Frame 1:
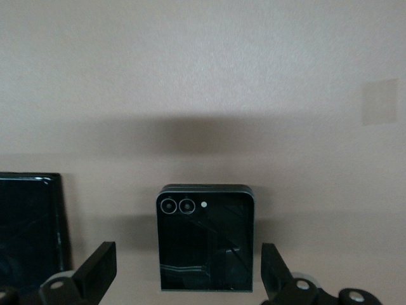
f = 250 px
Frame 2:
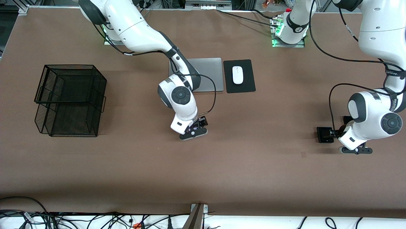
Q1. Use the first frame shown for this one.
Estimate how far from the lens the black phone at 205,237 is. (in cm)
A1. Approximately 17.5 centimetres.

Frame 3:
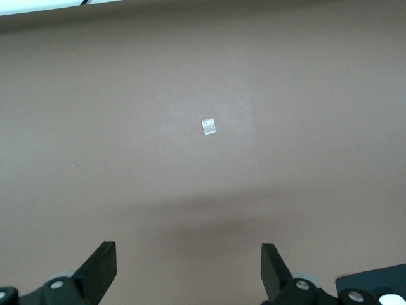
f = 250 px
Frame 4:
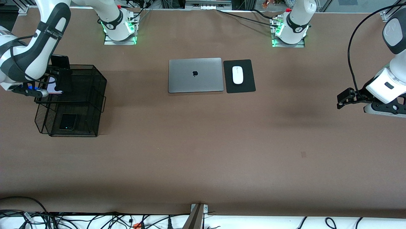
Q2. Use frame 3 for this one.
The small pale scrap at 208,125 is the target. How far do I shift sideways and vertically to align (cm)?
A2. 1.7 centimetres right and 9.1 centimetres up.

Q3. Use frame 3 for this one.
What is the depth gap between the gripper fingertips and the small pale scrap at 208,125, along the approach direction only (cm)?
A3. Approximately 34.8 centimetres.

